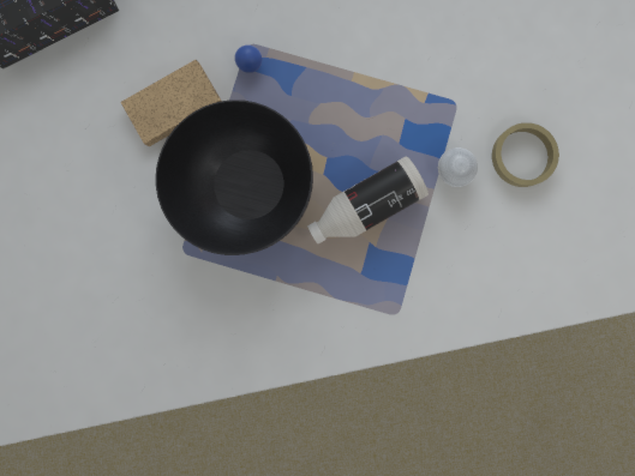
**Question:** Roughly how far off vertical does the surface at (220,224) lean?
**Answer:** 48°.

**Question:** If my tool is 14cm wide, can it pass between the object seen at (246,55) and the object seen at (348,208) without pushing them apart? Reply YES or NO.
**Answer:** YES.

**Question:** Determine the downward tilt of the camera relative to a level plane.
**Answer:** 85°.

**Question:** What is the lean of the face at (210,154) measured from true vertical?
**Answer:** 49°.

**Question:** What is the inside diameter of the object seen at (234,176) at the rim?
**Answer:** 20cm.

